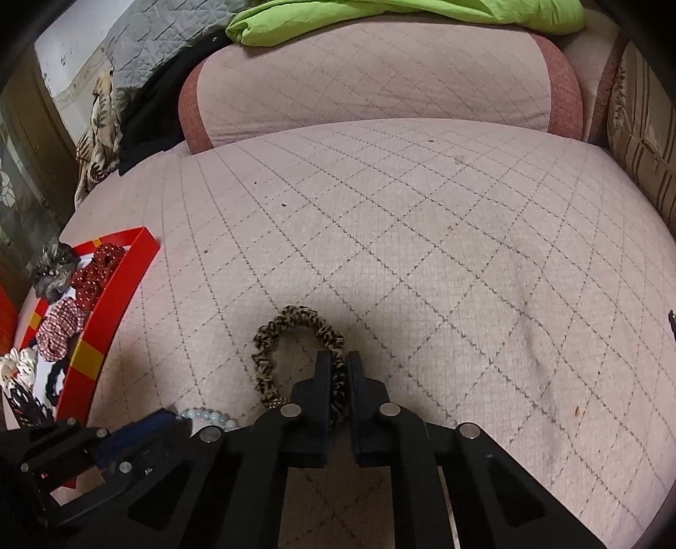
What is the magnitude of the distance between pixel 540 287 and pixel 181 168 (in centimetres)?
50.8

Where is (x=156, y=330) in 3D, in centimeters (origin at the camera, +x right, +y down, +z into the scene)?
(-13.4, 3.0, 16.1)

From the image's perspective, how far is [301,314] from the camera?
139mm

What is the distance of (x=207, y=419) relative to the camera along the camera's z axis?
0.387ft

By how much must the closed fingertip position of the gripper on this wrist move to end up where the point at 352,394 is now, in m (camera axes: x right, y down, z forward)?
(0.006, 0.002, -0.039)

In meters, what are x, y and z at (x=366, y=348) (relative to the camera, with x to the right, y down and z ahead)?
(0.016, 0.029, 0.128)

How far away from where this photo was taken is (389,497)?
8.3 centimetres

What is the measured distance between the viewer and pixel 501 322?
11.6 centimetres

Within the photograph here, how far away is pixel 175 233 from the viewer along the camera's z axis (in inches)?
8.94

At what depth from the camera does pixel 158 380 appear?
5.38 inches

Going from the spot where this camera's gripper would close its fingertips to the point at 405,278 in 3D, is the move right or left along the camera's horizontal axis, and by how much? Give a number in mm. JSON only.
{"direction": "right", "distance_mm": 40}

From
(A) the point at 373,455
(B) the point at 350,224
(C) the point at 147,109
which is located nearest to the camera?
(A) the point at 373,455

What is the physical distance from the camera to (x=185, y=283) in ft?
0.594

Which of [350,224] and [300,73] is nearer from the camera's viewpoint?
[350,224]

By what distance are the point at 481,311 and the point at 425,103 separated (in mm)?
348

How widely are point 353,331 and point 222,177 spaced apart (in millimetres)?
263

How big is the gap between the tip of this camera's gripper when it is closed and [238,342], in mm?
59

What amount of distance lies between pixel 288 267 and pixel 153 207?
0.276 metres

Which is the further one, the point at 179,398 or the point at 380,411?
the point at 179,398

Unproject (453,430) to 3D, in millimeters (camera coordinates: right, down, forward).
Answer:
(39, 46, 70)

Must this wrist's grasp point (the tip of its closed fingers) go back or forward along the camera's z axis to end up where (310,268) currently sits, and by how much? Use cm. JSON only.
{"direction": "forward", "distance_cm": 3.4}

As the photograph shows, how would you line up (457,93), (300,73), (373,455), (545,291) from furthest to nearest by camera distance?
(300,73)
(457,93)
(545,291)
(373,455)

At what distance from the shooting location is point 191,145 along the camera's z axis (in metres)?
0.423

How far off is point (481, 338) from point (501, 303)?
26mm

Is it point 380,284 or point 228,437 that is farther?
point 380,284

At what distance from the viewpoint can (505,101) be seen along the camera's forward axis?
0.252 metres

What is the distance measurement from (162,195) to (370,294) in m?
0.347
